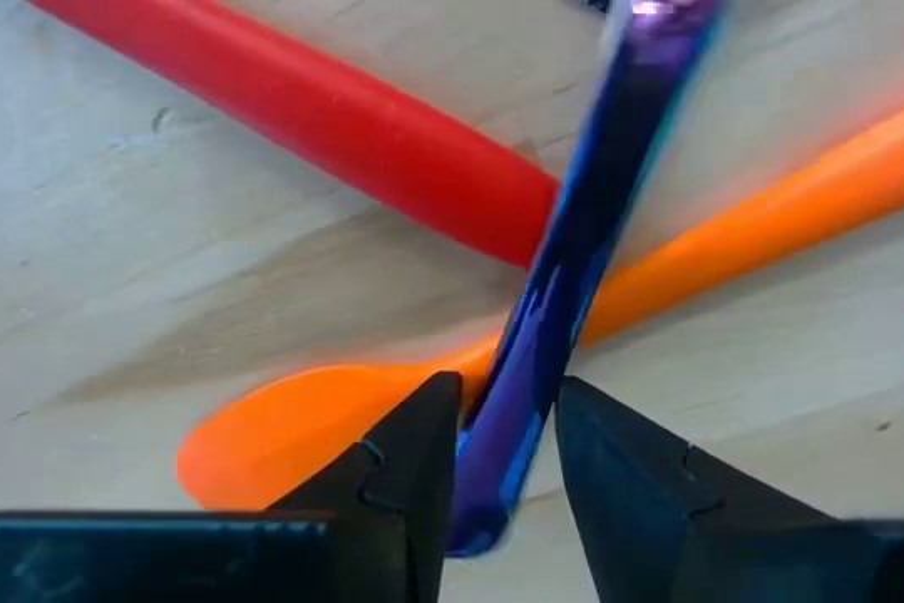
> Which way, and how far, should the hand shift sideways to be centered on the blue spoon at (643,94)? Answer in a sentence.
The left/right displacement of the blue spoon at (643,94) relative to the tool tip is 1.5 cm to the right.
> Which horizontal and vertical shift centers the end effector on the orange spatula at (272,438)? Answer in a sentence.
For the TCP to aim directly at the orange spatula at (272,438), the required in-plane correction is 4.6 cm to the left and 0.7 cm down.
> What's the vertical misalignment between the gripper heading and the blue spoon at (643,94), seen in the wrist cam? Answer in a sentence.
Looking through the wrist camera, the vertical separation between the gripper's forward line and the blue spoon at (643,94) is 5.7 cm up.
